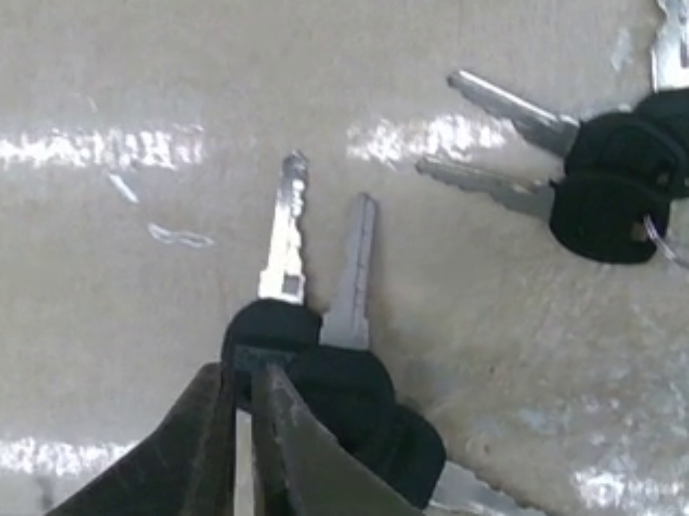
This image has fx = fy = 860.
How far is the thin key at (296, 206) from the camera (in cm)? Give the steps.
True size ≈ 3.5 cm
Edge pixels: (281, 299), (305, 156)
Size in pixels = √((305 - 281)² + (299 - 156)²) = 145 px
Distance from the camera = focal length · true size / size in pixels = 860 · 3.5 / 145 = 20.8 cm
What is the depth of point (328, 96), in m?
0.202
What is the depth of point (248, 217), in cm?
20.9
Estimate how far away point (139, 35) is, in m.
0.212
